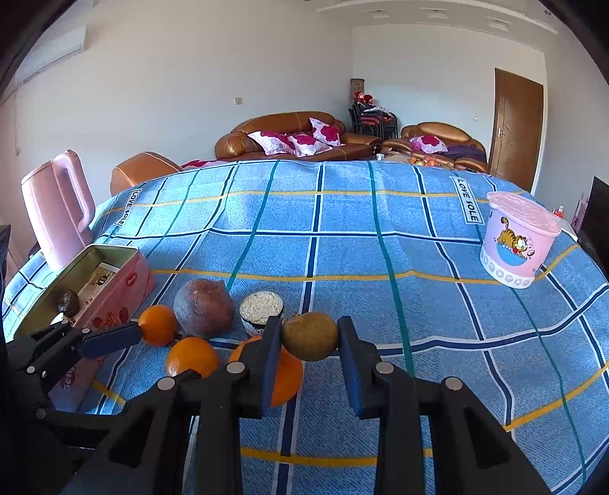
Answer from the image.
Operator: ok so the spot at pixel [480, 373] and the spot at pixel [392, 204], which one is further away from the camera in this shot
Reply in plain English.
Robot: Between the spot at pixel [480, 373] and the spot at pixel [392, 204], the greater distance from the camera belongs to the spot at pixel [392, 204].
Operator: From this vantage point, how far off is the spot at pixel [441, 144]? Reply in plain English.
Robot: The distance between the lens and the spot at pixel [441, 144] is 249.5 centimeters.
Operator: In this picture, how far from the camera is the spot at pixel [201, 298]? Reply in plain English.
Robot: Measured from the camera, the spot at pixel [201, 298] is 15.3 centimeters away.
Operator: Check the photo: how much farther is the spot at pixel [311, 153] than the spot at pixel [343, 265]? Reply in plain English.
Robot: The difference in camera distance, the spot at pixel [311, 153] minus the spot at pixel [343, 265], is 203.0 centimeters.
